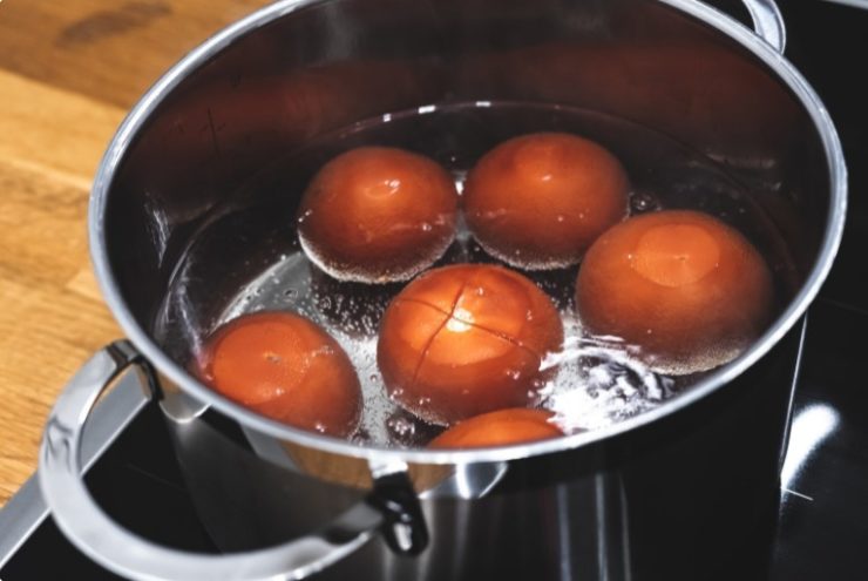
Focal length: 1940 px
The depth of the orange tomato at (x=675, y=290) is 62.4 centimetres.
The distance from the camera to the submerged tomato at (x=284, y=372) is 61.3 centimetres.
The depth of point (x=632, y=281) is 63.2 centimetres.
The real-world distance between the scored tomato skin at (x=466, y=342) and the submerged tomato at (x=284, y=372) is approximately 5.8 centimetres.
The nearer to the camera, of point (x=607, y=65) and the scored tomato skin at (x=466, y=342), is the scored tomato skin at (x=466, y=342).
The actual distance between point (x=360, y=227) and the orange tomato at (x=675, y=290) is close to 12.0 centimetres.
